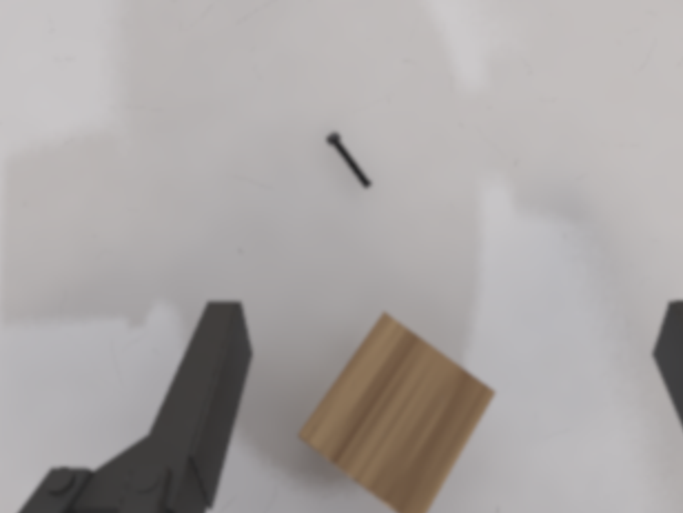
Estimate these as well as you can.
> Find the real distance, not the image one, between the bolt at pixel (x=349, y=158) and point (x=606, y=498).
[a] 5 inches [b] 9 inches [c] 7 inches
a
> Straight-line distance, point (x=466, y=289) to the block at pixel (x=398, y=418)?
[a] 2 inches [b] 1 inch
a
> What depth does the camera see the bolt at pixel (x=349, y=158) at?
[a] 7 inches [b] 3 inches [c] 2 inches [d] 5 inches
a
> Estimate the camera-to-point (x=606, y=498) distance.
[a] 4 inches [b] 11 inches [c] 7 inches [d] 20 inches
c
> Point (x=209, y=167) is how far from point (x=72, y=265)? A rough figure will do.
2 inches
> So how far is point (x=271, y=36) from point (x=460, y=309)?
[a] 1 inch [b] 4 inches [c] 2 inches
b
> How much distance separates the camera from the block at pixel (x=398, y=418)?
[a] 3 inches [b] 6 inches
b
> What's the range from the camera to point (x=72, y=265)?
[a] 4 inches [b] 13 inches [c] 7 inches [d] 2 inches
c
